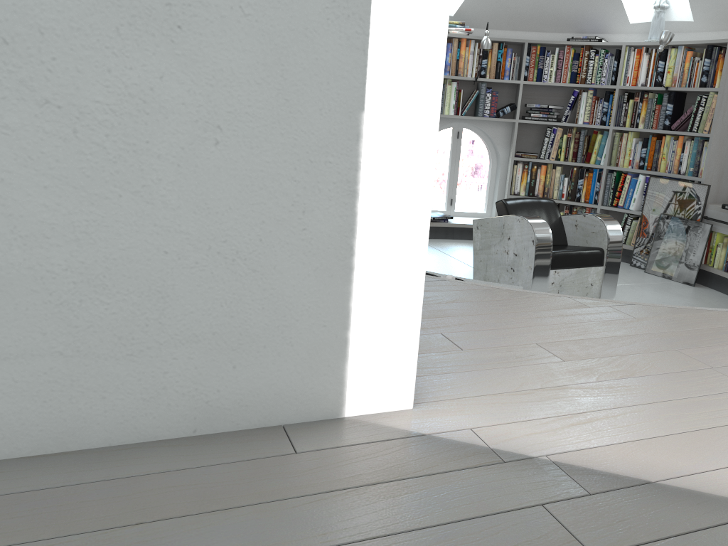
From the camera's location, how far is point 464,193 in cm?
3373

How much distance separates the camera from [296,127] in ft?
3.77

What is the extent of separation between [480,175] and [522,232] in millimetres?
30112

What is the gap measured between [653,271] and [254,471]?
5404 millimetres

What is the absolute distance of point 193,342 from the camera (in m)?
1.18

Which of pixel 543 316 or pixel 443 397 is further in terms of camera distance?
pixel 543 316

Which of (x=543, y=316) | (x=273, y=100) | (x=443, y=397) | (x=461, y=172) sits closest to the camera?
(x=273, y=100)

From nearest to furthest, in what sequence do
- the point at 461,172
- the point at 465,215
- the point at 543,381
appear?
1. the point at 543,381
2. the point at 465,215
3. the point at 461,172

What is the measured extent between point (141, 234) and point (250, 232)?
0.62ft

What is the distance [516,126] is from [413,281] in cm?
546

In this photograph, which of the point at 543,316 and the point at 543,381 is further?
the point at 543,316

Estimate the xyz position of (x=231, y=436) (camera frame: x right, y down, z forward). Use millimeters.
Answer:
(-259, 355, 1230)

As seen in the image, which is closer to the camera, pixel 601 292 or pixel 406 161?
pixel 406 161

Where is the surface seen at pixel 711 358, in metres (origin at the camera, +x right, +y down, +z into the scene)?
(1.00, 0.30, 1.81)

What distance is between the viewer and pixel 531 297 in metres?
2.30

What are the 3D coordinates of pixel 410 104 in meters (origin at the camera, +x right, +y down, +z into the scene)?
(0.09, -0.29, 1.22)

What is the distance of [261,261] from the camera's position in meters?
1.18

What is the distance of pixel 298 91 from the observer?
3.72 ft

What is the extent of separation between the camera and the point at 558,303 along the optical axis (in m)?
2.24

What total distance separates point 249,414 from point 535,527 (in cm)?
57

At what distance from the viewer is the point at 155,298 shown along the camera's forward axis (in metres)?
1.13

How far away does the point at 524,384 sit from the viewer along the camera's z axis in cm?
156

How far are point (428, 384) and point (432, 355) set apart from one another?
0.19 metres
